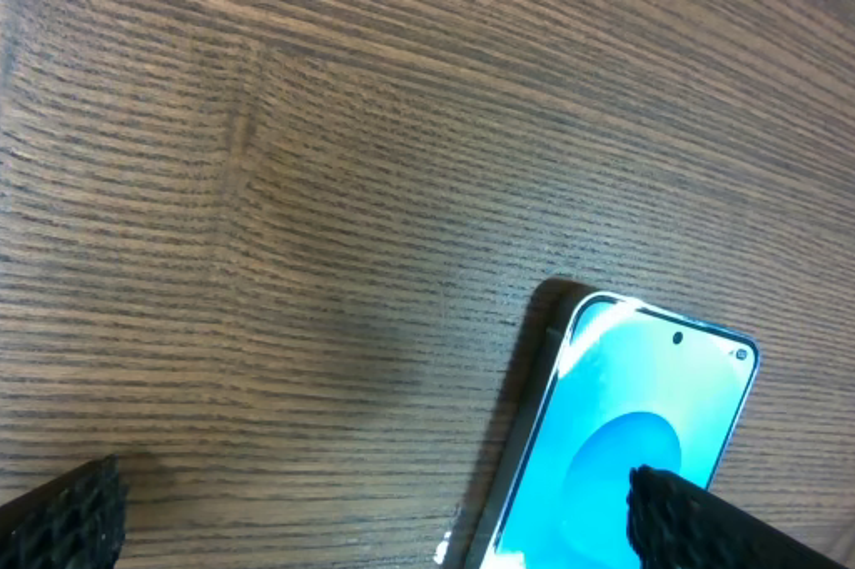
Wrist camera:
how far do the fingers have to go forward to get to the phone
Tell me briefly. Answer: Close to 1.7 inches.
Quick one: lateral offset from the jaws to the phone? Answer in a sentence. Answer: My estimate is 2.6 inches right.
